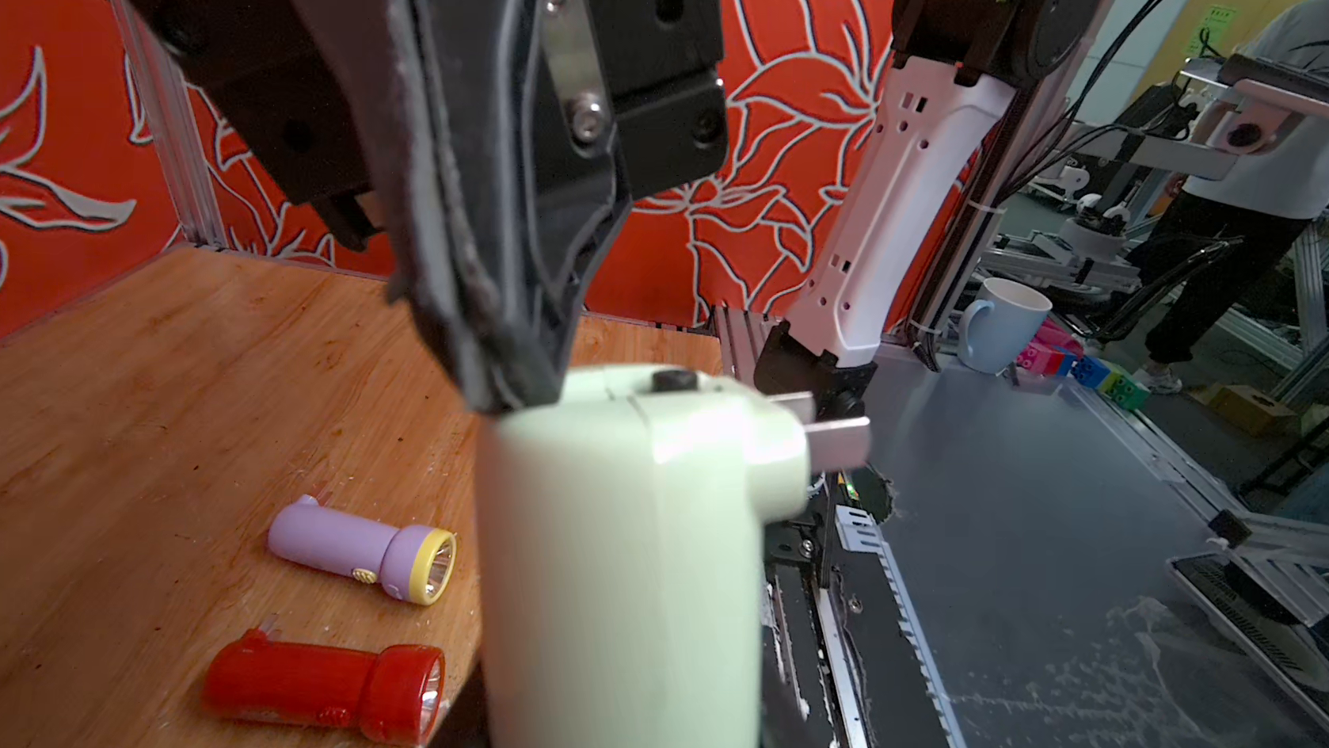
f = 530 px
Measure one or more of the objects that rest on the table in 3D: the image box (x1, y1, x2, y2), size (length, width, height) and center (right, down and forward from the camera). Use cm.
1. purple flashlight: [268, 495, 457, 605], [12.4, 3.4, 4.3], [-20.9, 11.6, 35.3] cm

